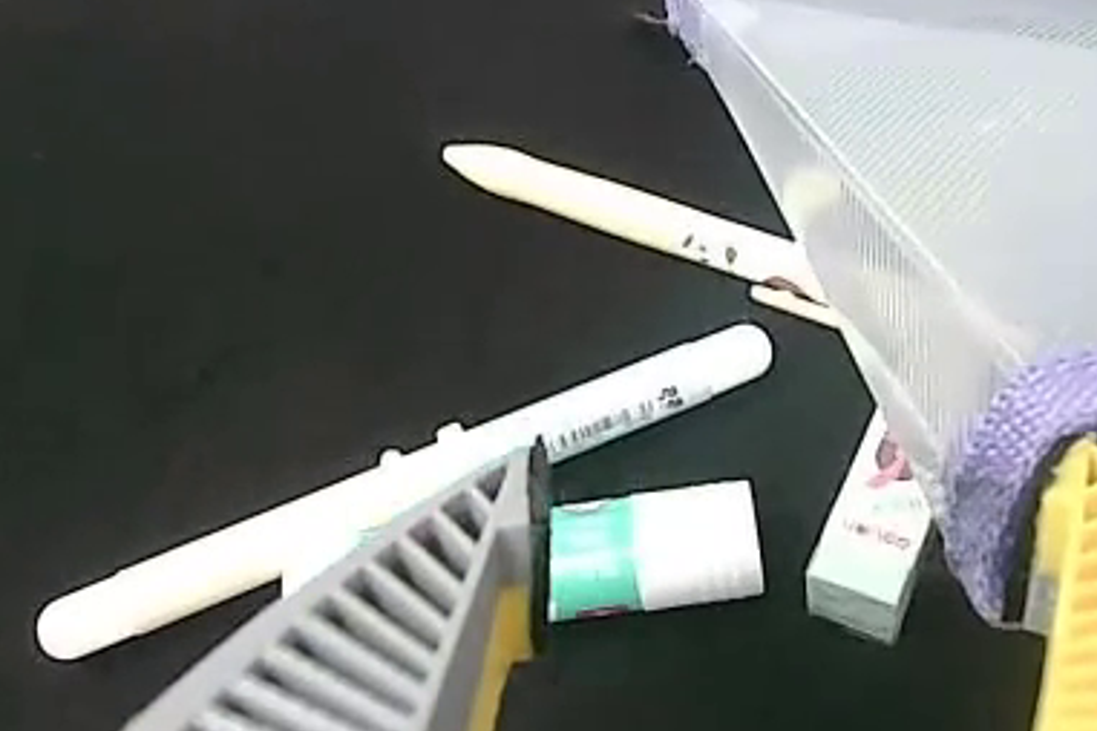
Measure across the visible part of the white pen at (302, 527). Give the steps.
Physical size ≈ 15.2 cm
Edges: (39, 637), (765, 336)
Apparent size = sqrt((765 - 39)^2 + (637 - 336)^2) = 786 px
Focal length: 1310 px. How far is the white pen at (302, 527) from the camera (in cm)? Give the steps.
Distance = focal length * physical size / apparent size = 1310 * 15.2 / 786 = 25.3 cm
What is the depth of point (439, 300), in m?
0.306
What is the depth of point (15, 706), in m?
0.245
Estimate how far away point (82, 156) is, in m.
0.362
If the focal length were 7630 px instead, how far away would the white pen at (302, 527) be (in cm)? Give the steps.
Distance = focal length * physical size / apparent size = 7630 * 15.2 / 786 = 147.6 cm
